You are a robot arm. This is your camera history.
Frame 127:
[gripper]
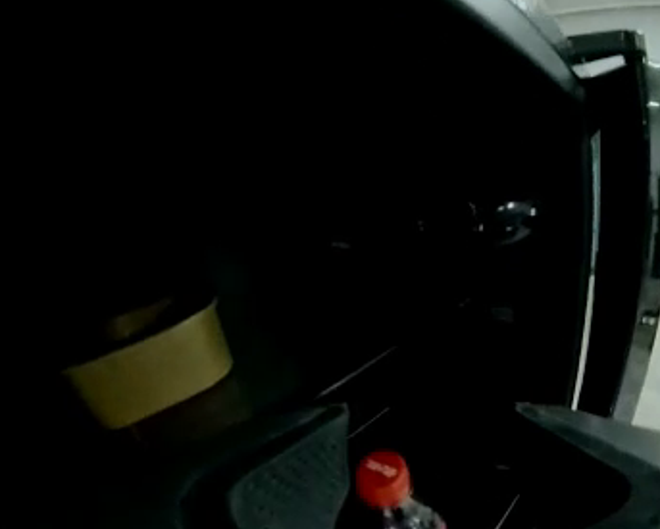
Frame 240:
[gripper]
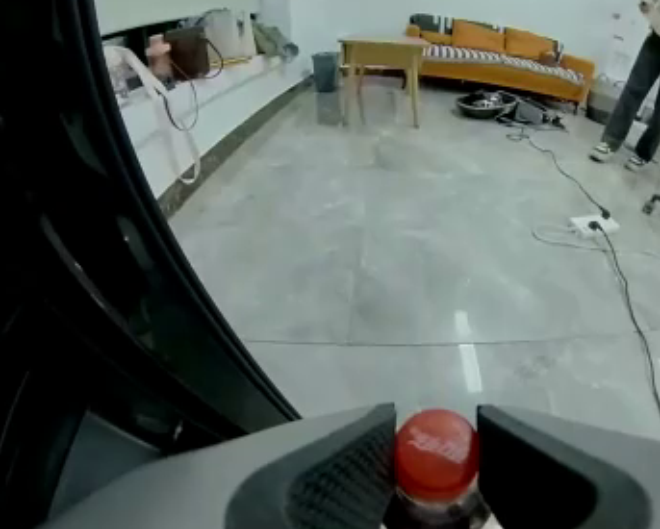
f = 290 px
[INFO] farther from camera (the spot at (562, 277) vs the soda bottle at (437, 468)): The spot at (562, 277).
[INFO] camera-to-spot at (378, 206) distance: 1010 millimetres.
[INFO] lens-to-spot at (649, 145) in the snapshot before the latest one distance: 98 millimetres.
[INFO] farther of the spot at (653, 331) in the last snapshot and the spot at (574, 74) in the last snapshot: The spot at (574, 74) in the last snapshot.
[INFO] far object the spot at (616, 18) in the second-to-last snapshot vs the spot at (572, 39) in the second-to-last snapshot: The spot at (616, 18) in the second-to-last snapshot.
